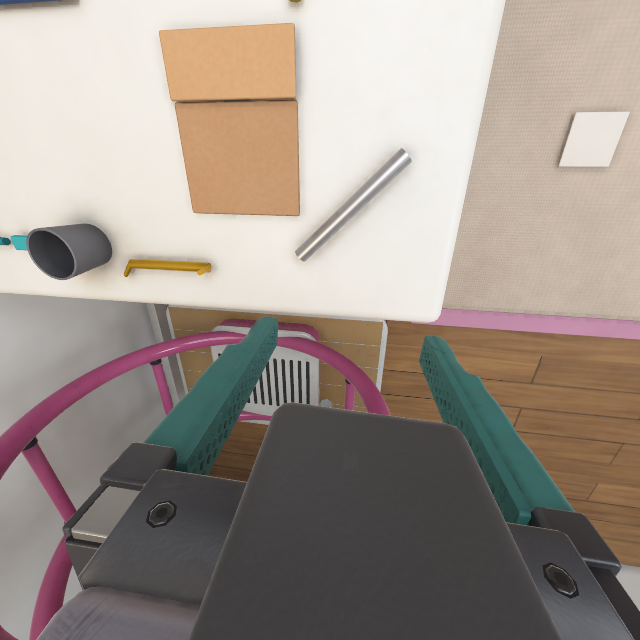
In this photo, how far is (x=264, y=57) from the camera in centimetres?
25.2

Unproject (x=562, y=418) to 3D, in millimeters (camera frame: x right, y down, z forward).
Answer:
(1019, 414, 1244)

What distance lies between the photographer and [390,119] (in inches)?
10.46

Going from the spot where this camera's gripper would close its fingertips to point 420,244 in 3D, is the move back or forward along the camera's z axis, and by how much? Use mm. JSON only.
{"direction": "forward", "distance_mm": 141}

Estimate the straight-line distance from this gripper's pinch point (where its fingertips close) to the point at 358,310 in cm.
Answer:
18.8

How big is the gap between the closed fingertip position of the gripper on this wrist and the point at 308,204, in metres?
0.194

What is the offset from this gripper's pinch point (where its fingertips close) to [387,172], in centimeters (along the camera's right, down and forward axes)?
(4.5, -14.6, 10.3)

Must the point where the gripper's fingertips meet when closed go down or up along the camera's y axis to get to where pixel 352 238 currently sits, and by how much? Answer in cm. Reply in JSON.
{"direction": "up", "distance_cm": 9.8}

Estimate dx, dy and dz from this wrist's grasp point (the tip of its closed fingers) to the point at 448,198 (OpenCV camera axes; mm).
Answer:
(108, -129, 119)

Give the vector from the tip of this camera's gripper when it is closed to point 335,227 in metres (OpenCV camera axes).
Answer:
(-0.001, -0.105, 0.132)

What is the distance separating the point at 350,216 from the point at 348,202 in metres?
0.013

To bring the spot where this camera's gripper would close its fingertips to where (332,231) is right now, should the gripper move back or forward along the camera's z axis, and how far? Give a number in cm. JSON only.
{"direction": "forward", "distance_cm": 13.4}

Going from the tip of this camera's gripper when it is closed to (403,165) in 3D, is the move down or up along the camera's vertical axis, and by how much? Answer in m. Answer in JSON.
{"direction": "up", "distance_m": 0.151}

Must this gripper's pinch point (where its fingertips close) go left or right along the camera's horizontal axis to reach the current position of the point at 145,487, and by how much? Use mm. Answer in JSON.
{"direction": "left", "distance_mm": 50}

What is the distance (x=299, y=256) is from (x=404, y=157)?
135 millimetres

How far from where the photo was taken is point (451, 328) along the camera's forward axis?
1142 millimetres

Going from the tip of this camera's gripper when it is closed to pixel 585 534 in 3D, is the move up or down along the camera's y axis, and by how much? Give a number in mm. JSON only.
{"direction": "down", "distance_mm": 35}

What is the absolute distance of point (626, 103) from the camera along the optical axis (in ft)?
2.558

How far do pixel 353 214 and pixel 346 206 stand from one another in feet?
0.034

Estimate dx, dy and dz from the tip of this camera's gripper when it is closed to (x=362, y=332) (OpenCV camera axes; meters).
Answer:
(0.126, 0.031, 0.824)
